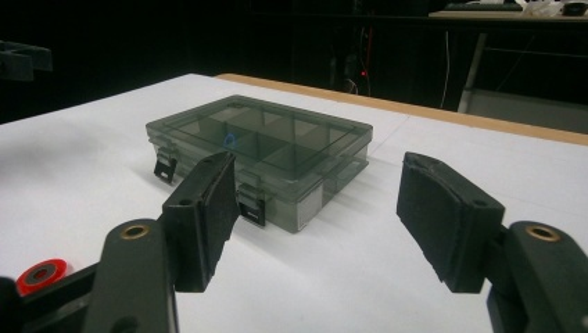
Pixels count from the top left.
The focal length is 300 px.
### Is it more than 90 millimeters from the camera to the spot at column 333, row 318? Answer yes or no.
Yes.

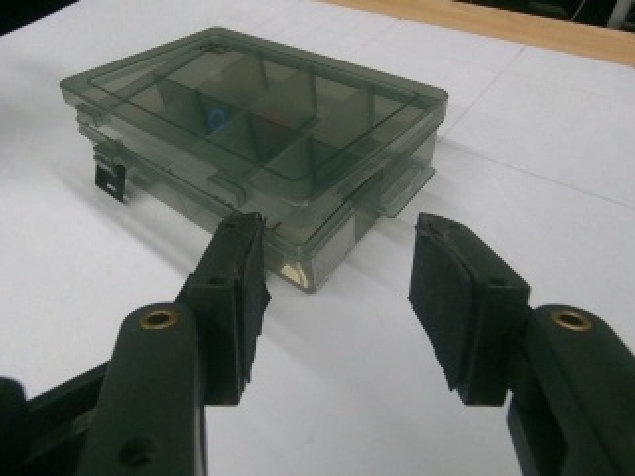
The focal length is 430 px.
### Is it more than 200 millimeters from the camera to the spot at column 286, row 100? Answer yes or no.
Yes.

